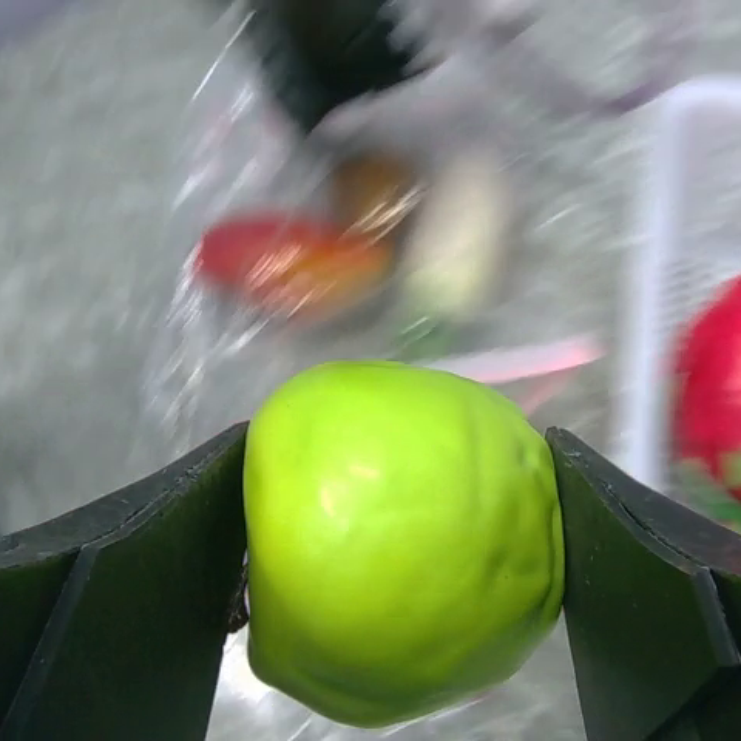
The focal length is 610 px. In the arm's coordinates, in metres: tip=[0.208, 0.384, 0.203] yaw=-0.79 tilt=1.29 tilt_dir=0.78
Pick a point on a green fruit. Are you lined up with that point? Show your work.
Green fruit: at (405, 516)
Where the gripper would land, going straight down: (401, 442)
Error right in the image ≈ 0.003 m
Error up in the image ≈ -0.024 m
Image right, in the arm's axes = (cos(yaw), sin(yaw)) = (cos(-0.79), sin(-0.79)) = (0.704, -0.710)
Image up, in the arm's axes = (-sin(yaw), cos(yaw)) = (0.710, 0.704)
Move = error right × image right + error up × image up = 0.003 × (0.704, -0.710) + (-0.024) × (0.710, 0.704) = (-0.015, -0.019) m
Goal = tip + move = (0.208, 0.384) + (-0.015, -0.019) = (0.193, 0.365) m
Length of the move = √((-0.015)² + (-0.019)²) = 0.024 m
Lined up (within 0.02 m)? 0.024 ≥ 0.02, so no
